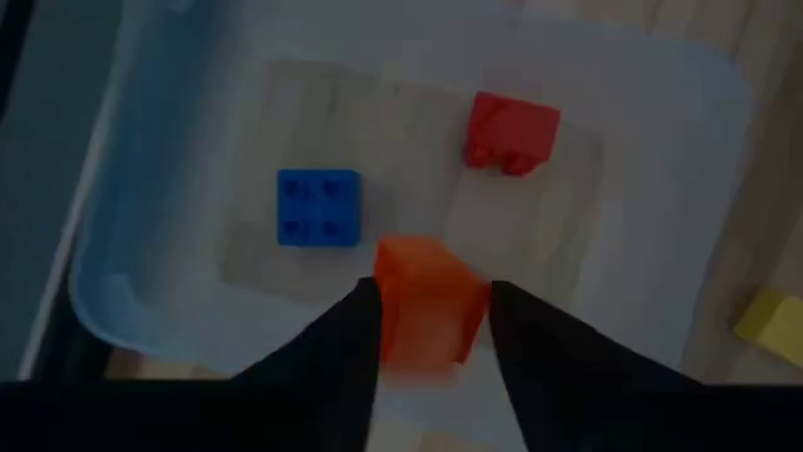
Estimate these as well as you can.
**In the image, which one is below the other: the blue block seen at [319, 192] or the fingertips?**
In the image, the fingertips are below the blue block seen at [319, 192].

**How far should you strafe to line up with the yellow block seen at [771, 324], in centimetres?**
It's 13.8 cm to the right.

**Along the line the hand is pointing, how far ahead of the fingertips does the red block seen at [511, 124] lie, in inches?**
Looks like 2.1 in.

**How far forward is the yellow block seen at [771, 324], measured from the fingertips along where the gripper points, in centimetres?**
Roughly 4.4 cm ahead of the tips.

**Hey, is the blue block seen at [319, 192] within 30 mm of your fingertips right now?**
no

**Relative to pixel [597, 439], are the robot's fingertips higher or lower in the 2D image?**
In the 2D image, the robot's fingertips appear higher than pixel [597, 439].

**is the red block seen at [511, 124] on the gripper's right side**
yes

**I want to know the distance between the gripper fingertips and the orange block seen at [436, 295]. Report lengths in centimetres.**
Around 0.7 cm, I'd say.

